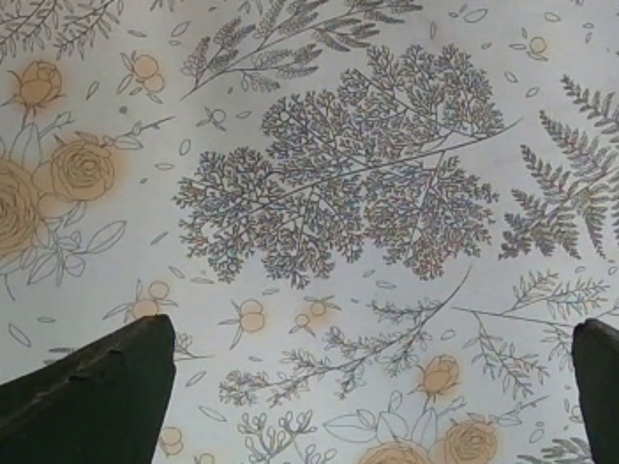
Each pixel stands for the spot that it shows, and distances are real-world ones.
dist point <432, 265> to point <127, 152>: 14.5 cm.
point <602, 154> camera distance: 31.5 cm.
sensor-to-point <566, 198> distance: 31.7 cm.
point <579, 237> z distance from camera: 31.9 cm.
